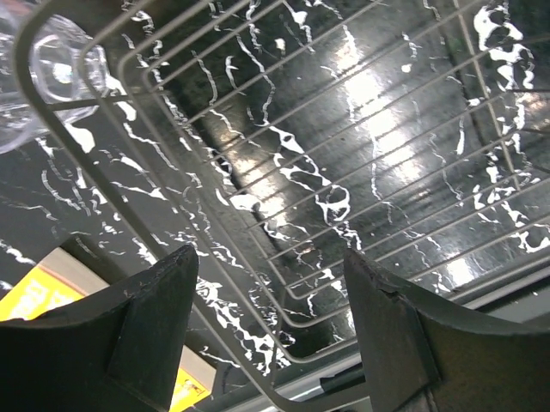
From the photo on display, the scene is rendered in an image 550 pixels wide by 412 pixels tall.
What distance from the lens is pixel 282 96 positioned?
0.24 m

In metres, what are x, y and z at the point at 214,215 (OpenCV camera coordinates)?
(-0.052, 0.005, 0.282)

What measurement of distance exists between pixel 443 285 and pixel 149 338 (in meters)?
0.29

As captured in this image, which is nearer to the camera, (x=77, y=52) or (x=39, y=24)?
(x=39, y=24)

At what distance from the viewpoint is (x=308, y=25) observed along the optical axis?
0.23 metres

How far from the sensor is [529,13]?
0.727ft

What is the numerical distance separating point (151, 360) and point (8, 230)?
0.927 ft

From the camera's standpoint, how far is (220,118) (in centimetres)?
25.2

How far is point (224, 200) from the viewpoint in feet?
0.91

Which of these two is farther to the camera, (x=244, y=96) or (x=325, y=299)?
(x=325, y=299)

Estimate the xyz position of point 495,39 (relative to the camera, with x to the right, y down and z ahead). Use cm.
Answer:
(15.1, -11.7, 22.8)

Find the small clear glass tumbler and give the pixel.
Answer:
(47,64)

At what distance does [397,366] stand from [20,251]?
33.8 centimetres

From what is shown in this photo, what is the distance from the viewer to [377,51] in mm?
232

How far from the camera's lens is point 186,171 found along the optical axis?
0.879ft

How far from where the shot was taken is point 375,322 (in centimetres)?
10.4

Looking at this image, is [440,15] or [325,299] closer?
[440,15]
